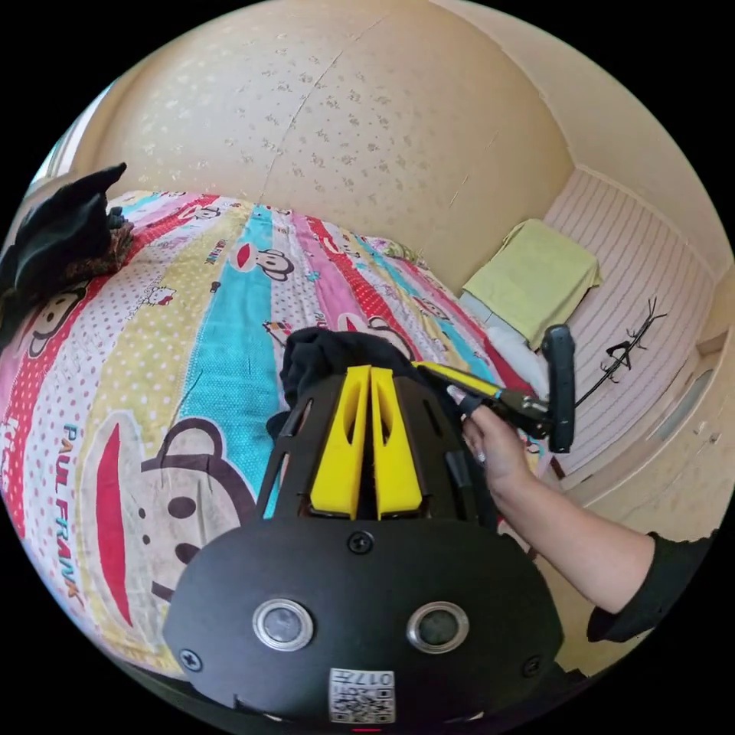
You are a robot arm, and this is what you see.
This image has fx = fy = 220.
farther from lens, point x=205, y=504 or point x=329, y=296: point x=329, y=296
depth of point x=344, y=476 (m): 0.068
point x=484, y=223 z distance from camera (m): 1.205
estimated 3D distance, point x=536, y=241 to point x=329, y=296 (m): 1.802
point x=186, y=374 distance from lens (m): 0.163
